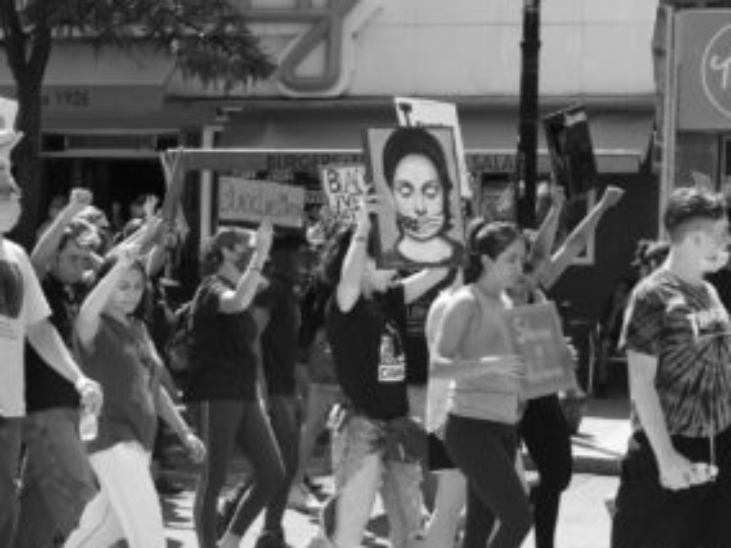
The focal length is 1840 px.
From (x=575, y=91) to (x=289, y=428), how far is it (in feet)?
39.8

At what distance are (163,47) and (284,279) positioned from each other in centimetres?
1023

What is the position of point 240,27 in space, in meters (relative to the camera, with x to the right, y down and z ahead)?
(-1.41, -2.80, 20.88)

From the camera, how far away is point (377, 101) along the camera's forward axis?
73.9ft

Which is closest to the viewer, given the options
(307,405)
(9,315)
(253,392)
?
(9,315)

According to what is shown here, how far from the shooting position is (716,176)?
2028cm

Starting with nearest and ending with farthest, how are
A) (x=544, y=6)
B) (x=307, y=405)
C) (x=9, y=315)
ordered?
(x=9, y=315), (x=307, y=405), (x=544, y=6)

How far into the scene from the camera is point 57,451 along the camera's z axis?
811 cm

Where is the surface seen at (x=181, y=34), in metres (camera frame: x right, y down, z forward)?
(-2.03, -2.64, 20.39)

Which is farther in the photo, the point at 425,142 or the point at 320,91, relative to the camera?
the point at 320,91

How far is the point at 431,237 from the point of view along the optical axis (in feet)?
26.4

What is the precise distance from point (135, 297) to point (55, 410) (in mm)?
634

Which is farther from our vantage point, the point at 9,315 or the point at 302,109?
the point at 302,109

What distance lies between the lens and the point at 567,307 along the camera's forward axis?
62.2 ft

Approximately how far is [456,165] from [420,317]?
30.7 inches

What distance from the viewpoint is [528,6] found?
16222mm

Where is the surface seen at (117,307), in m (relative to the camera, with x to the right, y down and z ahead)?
(-1.10, 0.15, 8.24)

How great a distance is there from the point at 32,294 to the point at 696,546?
2821 millimetres

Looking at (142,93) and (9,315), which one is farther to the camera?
(142,93)

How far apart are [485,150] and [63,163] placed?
651 cm

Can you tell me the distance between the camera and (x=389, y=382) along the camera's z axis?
752 centimetres

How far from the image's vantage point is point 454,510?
8.13 m

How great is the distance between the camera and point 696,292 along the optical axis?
6.68 m
